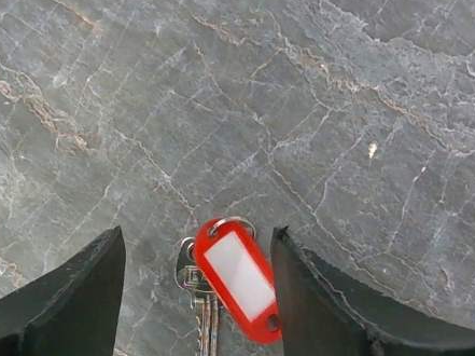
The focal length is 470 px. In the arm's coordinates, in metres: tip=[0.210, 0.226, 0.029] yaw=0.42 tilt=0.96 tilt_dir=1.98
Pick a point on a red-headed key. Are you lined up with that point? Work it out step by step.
Red-headed key: pixel (234, 265)
Where the gripper would land if lowered vertically: (197, 236)
Offset right in the picture ~ 0.013 m
Offset up in the picture ~ -0.010 m
Picture right, in the arm's axes = (cos(yaw), sin(yaw)) = (cos(0.42), sin(0.42)) = (0.913, 0.408)
Picture up, in the arm's axes = (-sin(yaw), cos(yaw)) = (-0.408, 0.913)
Move = offset right * picture right + offset up * picture up = 0.013 * (0.913, 0.408) + (-0.010) * (-0.408, 0.913) = (0.016, -0.004) m
Goal = tip + move = (0.210, 0.226) + (0.016, -0.004) = (0.226, 0.222) m
Distance to move = sqrt(0.016**2 + (-0.004)**2) = 0.016 m
Lined up (within 0.02 m)? 0.016 < 0.02, so yes
